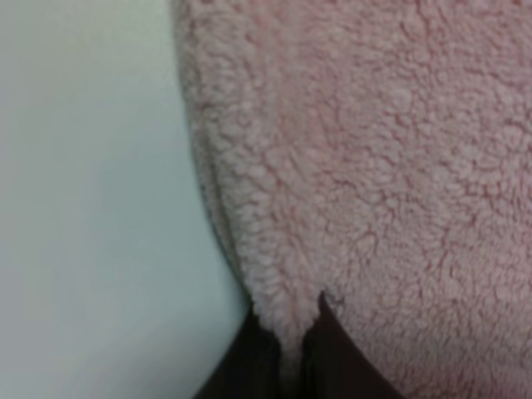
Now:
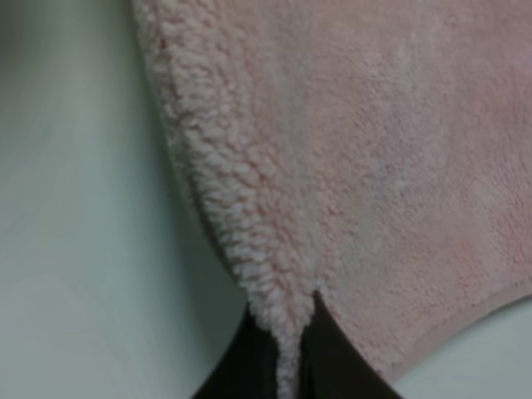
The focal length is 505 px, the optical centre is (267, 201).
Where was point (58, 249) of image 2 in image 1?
out of view
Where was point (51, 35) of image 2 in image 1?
out of view
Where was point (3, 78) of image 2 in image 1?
out of view
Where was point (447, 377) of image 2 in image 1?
out of view
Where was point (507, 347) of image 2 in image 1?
out of view
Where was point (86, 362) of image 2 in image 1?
out of view
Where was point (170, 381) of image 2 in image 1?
out of view
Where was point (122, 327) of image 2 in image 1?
out of view
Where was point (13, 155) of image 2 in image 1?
out of view
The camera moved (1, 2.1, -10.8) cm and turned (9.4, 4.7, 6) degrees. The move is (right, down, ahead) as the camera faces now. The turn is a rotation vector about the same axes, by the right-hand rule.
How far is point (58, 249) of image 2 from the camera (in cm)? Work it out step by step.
Match in image 1: out of view, so can't triangulate
Depth by eye ≈ 21.5 cm
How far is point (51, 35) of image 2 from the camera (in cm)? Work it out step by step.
Match in image 1: out of view, so can't triangulate
Depth by eye ≈ 21.3 cm
